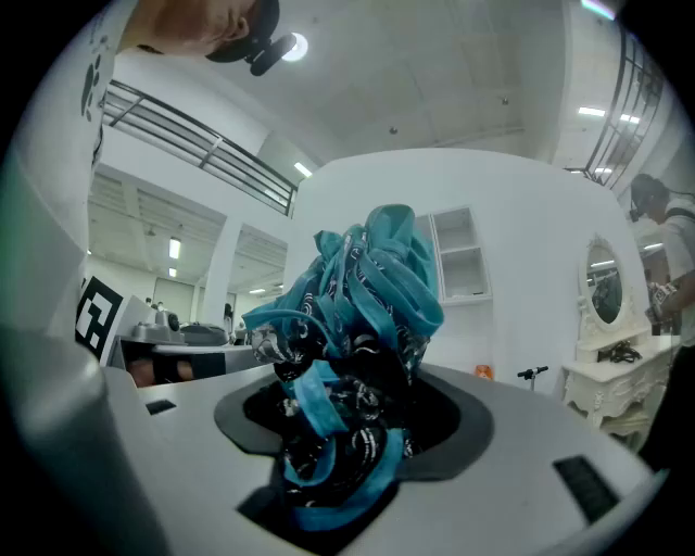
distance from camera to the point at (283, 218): 2.80 m
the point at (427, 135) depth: 2.40 m
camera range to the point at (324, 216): 2.39 m
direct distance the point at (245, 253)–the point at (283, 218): 1.18 m
